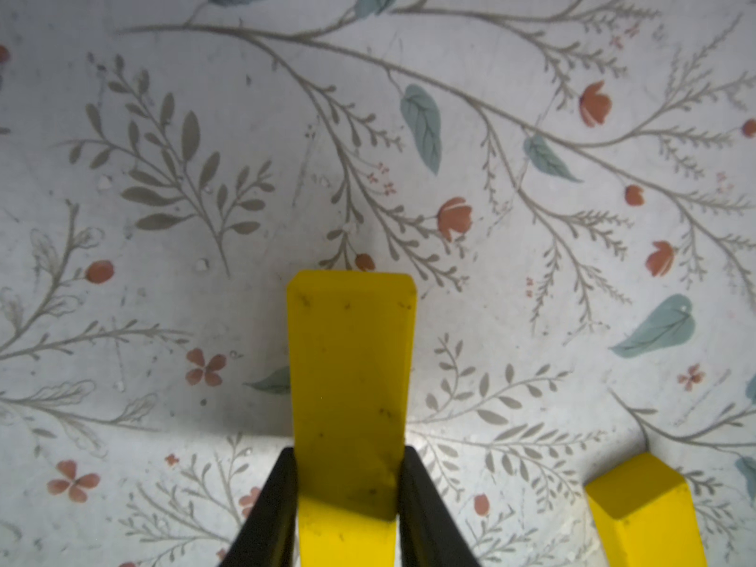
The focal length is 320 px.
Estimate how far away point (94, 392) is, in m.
0.093
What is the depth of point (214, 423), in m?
0.100
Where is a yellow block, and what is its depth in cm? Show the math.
Position in the image: (361, 465)
Edges: (293, 419), (405, 419)
Size in the image = 405 - 293 = 112 px
Actual size ~ 2.8 cm
Distance = focal length * actual size / size in the image = 320 * 2.8 / 112 = 8.0 cm
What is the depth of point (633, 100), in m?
0.096
